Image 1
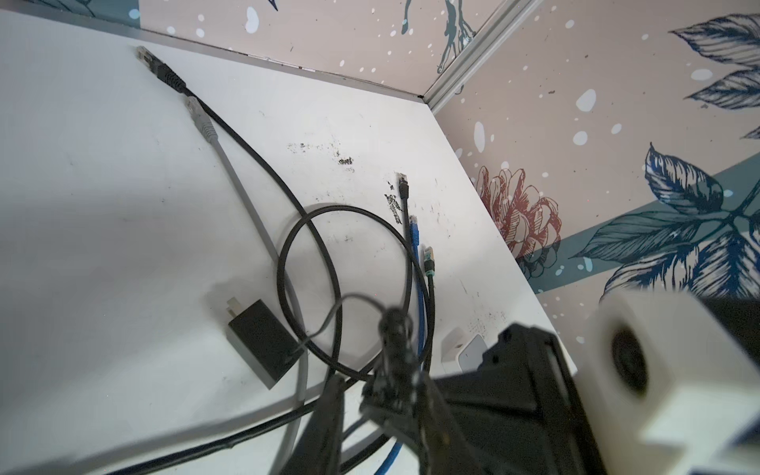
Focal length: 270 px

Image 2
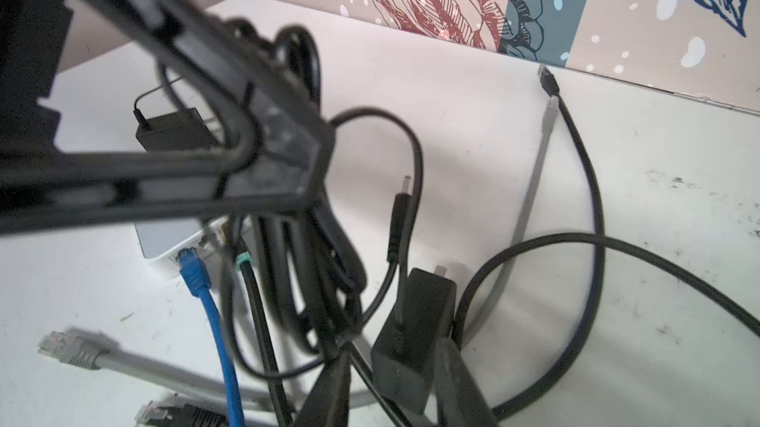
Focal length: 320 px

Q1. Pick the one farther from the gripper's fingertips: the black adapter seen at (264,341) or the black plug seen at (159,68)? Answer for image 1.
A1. black plug

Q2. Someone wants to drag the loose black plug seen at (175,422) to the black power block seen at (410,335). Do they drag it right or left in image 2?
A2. right

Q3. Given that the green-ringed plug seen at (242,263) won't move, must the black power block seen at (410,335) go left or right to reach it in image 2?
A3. left

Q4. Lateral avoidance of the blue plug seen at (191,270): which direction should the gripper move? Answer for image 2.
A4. right

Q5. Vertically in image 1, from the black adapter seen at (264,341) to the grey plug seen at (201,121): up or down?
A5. up

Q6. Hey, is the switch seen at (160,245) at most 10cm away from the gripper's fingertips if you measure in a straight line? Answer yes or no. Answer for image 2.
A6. No

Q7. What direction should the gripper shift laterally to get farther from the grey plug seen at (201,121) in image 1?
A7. right

